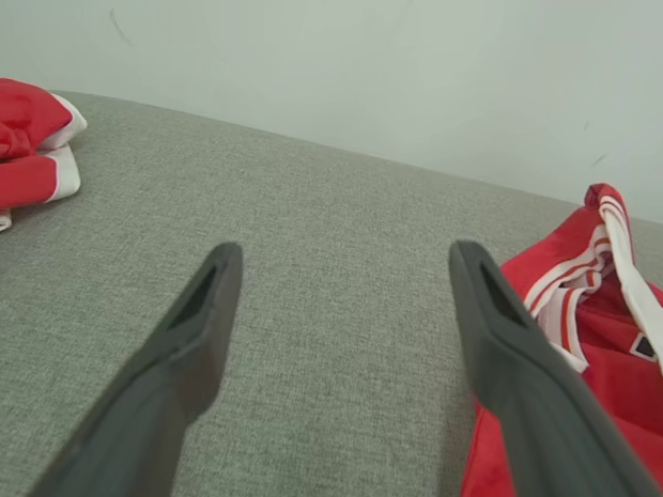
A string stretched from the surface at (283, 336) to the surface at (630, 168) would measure 0.52 metres.
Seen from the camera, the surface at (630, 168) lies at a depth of 0.58 metres.
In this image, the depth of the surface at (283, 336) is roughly 0.23 metres.
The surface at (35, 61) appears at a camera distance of 0.56 metres.
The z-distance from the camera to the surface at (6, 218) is 0.25 metres.
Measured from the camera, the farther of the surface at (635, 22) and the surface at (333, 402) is the surface at (635, 22).
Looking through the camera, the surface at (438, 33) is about 0.52 metres away.
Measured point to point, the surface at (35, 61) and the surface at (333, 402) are 0.55 metres apart.
